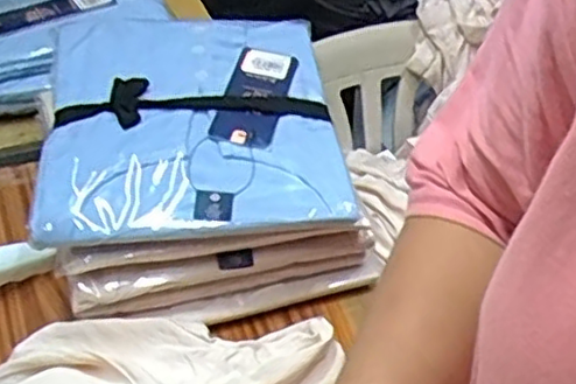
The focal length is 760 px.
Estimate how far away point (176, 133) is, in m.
0.56
